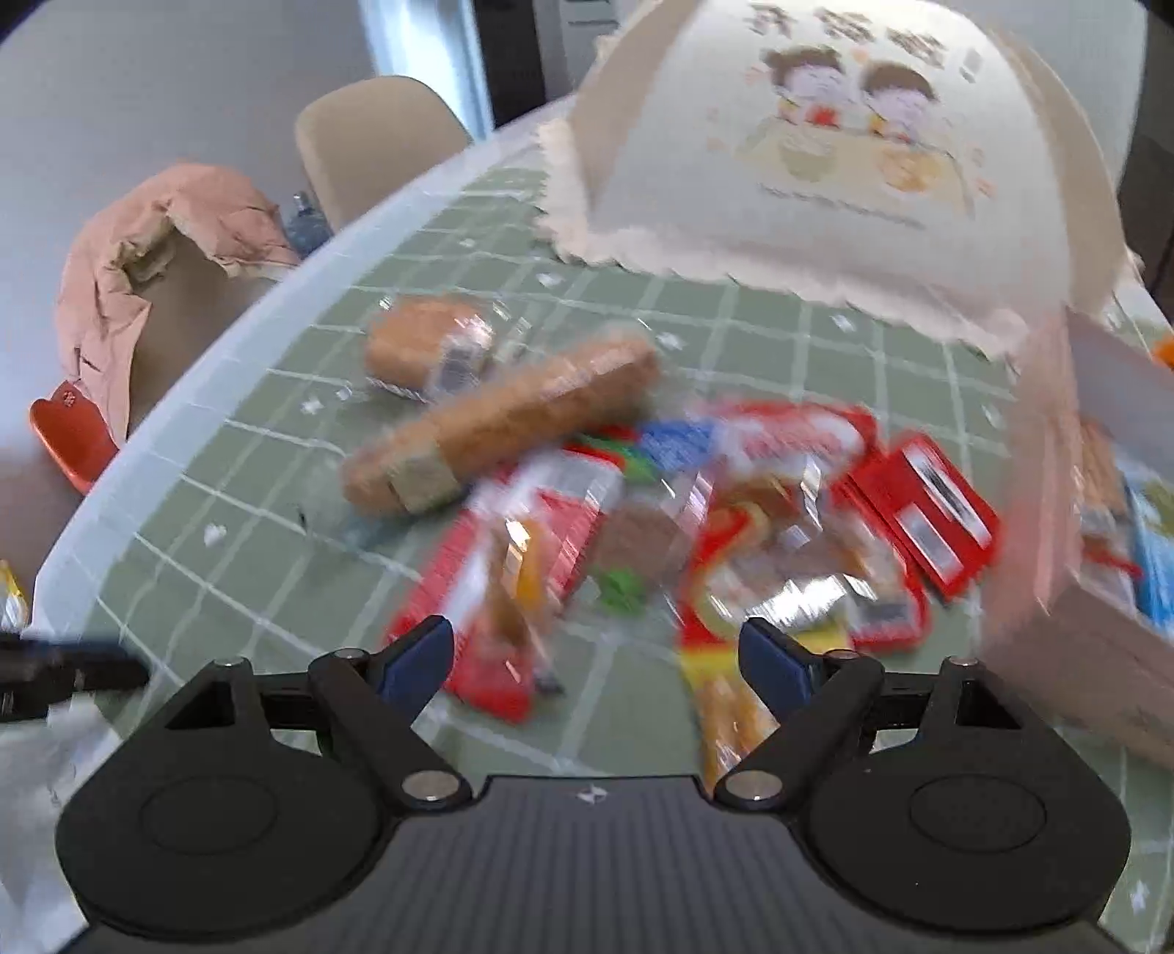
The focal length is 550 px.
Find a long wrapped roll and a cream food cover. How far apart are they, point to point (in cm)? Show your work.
Long wrapped roll: pixel (506, 425), depth ≈ 23.1 cm
Cream food cover: pixel (829, 147), depth ≈ 29.1 cm
Offset across the image ≈ 28.4 cm
Depth offset = 29.1 − 23.1 = 6.0 cm
Total distance = √(offset across the image² + depth offset²) = √(28.4² + 6.0²) = 29.0 cm
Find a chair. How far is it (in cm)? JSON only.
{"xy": [367, 139], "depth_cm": 79.6}
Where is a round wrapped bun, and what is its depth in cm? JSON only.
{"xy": [429, 348], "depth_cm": 26.7}
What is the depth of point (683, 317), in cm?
31.3
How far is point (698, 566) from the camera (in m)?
0.20
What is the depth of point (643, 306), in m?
0.32
